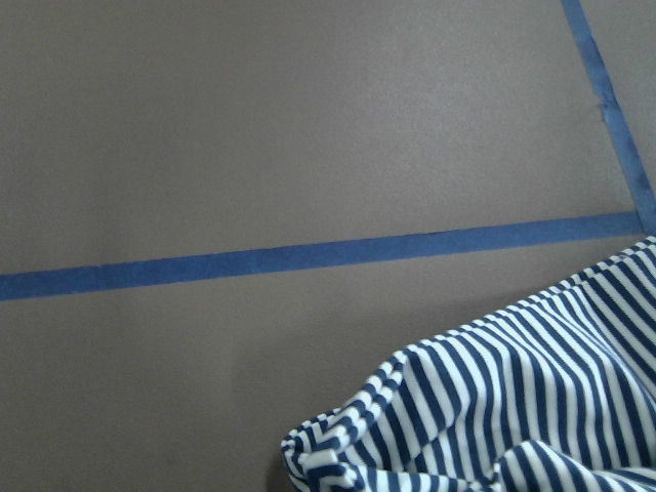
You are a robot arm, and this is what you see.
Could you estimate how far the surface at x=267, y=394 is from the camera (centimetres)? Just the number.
16.9
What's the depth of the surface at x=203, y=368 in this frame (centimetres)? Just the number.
17.1
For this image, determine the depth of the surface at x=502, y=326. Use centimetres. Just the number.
16.9
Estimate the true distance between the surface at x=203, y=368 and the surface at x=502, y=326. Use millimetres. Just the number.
108
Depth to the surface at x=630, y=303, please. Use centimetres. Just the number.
17.6
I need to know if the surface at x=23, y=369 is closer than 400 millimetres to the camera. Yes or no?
Yes
